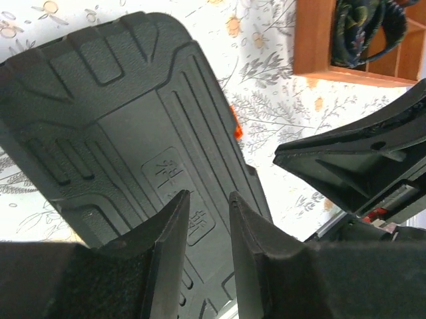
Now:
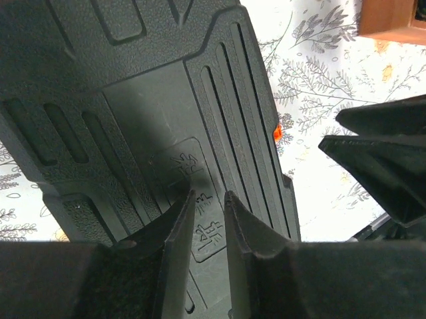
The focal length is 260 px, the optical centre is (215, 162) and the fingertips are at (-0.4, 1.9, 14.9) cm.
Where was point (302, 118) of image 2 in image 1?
[251, 141]
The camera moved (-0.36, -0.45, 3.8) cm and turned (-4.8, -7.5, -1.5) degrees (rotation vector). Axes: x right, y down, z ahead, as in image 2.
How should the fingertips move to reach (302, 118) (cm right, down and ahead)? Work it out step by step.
Same point in image 1: (251, 141)
Lens distortion: small
Without the rotation = (251, 141) rotated by (4.8, 7.5, 1.5) degrees = (288, 119)
Disparity in x = 288 - 302 = -14 px
Pixels from centre = 288 - 215 = 73 px
Depth = (focal length * move right - pixels from centre * move ahead) / disparity = (260 * (-0.36) - 73 * 3.8) / (-14) = (-93.6 - 277.4) / (-14) = -371 / (-14) = 26.5 cm
Right of the camera = (x - centre x) * depth / focal length = (302 - 215) * 26.5 / 260 = 8.9 cm
Down from the camera = (y - centre y) * depth / focal length = (118 - 162) * 26.5 / 260 = -4.5 cm
Offset = (right, down, depth) - fingertips = (8.9, -4.5, 26.5) - (-0.4, 1.9, 14.9) = (9.3, -6.4, 11.6) cm
Is that point where the fingertips would close? no
